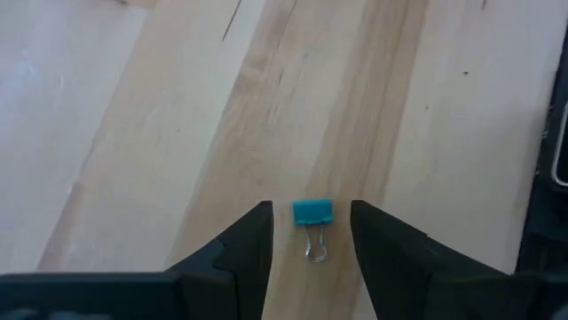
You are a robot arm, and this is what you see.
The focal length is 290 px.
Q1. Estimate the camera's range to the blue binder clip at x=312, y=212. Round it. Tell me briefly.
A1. 12 cm from the camera.

